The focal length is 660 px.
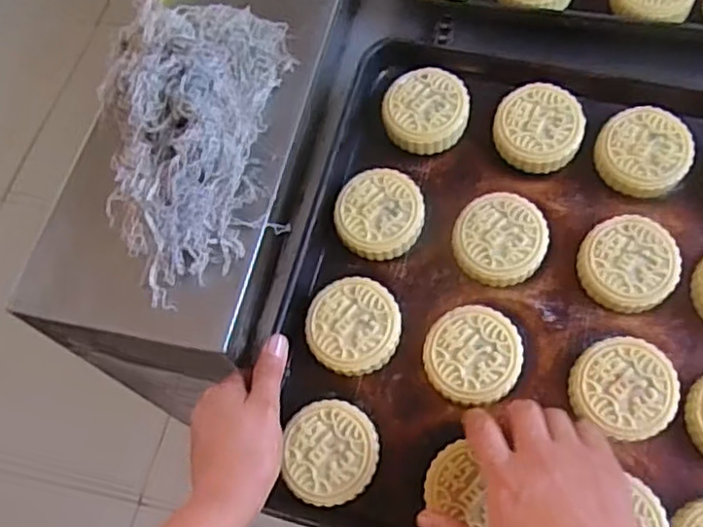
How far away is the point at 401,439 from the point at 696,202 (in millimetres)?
302

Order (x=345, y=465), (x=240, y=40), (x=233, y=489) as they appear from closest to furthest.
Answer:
(x=233, y=489) < (x=345, y=465) < (x=240, y=40)

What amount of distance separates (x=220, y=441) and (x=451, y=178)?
28.0 cm

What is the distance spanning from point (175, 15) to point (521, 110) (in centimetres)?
28.4

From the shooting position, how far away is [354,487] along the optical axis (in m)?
0.459

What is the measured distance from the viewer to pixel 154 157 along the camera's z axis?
1.594 ft

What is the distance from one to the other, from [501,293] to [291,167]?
204 mm

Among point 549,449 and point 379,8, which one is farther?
point 379,8

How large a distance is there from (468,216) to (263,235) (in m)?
0.161

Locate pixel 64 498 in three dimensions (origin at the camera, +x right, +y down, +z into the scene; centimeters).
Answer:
(-73.8, 60.5, 172.3)

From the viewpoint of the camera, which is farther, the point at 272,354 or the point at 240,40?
the point at 240,40

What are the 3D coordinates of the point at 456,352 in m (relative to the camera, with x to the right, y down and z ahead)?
(0.077, 0.065, 0.475)

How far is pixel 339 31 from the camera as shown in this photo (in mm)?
641

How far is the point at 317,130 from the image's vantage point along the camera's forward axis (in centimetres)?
61.0

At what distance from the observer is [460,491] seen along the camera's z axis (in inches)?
17.45

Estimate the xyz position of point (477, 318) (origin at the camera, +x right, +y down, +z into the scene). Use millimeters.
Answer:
(94, 41, 483)

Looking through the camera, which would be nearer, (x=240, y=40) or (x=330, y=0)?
(x=240, y=40)

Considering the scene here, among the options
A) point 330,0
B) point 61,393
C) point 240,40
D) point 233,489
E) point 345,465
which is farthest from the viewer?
point 61,393

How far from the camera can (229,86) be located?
511 mm

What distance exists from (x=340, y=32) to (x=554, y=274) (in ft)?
1.040

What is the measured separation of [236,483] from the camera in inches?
16.41

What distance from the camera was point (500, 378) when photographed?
468mm

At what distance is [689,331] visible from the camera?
0.486 meters
